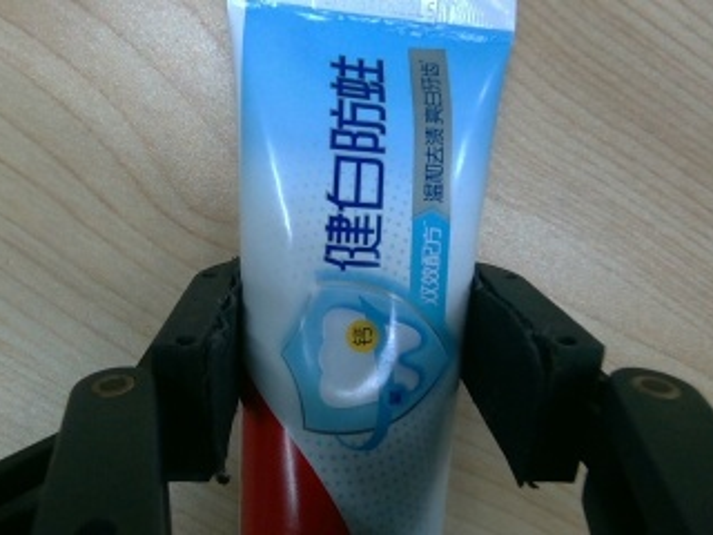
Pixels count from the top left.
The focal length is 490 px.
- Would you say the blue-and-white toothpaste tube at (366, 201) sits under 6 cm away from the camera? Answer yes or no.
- no
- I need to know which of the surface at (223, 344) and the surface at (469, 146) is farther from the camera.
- the surface at (469, 146)
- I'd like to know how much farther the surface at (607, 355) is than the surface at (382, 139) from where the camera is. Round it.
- roughly 3 cm
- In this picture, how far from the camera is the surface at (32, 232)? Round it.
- roughly 10 cm
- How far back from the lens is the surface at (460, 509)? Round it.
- roughly 12 cm
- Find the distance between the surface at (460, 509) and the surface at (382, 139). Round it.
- roughly 9 cm
